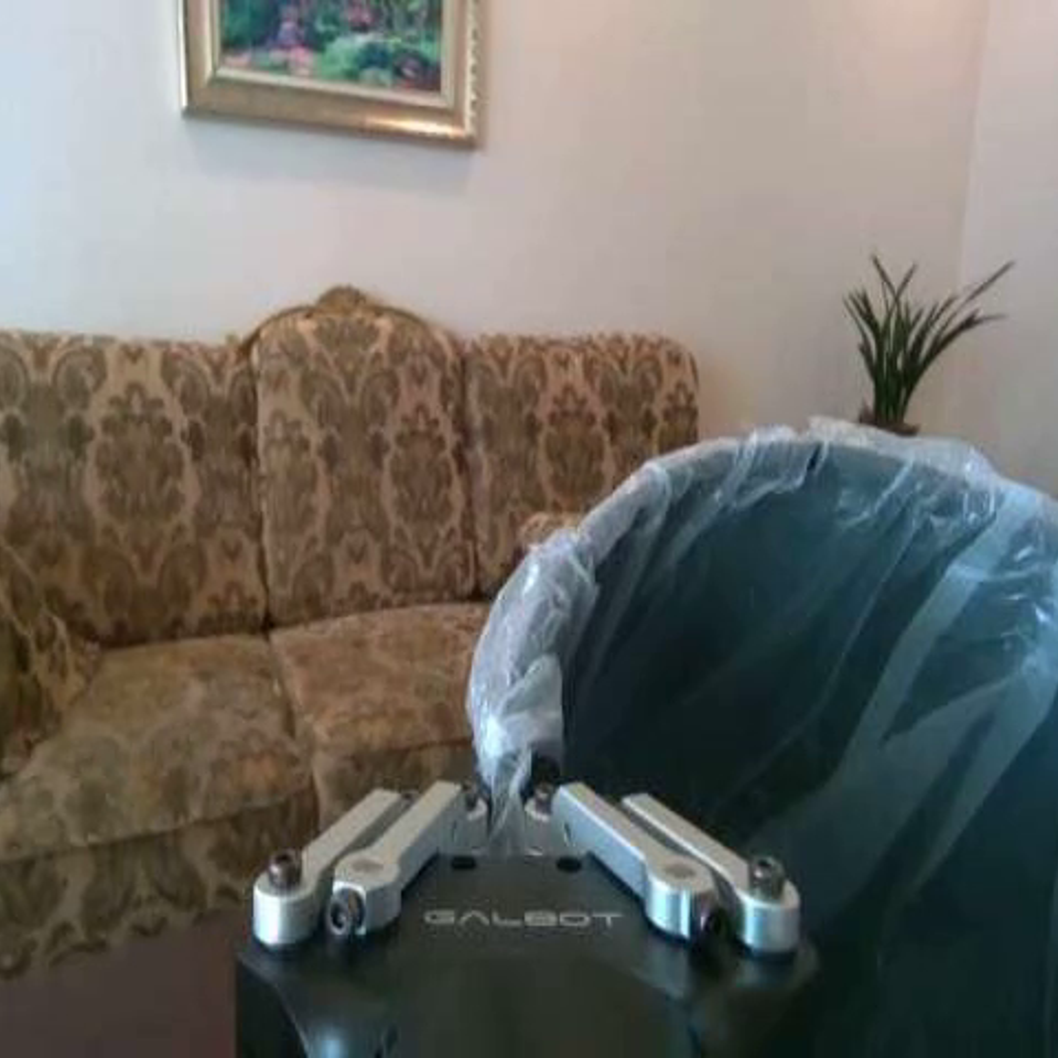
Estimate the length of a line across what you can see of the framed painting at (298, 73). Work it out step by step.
True size ≈ 78.6 cm
Edges: (186, 73), (477, 73)
Size in pixels = 477 − 186 = 291 px
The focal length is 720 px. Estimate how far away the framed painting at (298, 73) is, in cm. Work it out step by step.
Distance = focal length × true size / size in pixels = 720 × 78.6 / 291 = 194.5 cm
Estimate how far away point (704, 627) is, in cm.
25.8
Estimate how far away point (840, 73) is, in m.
2.58
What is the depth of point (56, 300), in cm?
176.0
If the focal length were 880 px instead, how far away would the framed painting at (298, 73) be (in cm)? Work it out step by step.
Distance = focal length × true size / size in pixels = 880 × 78.6 / 291 = 237.7 cm
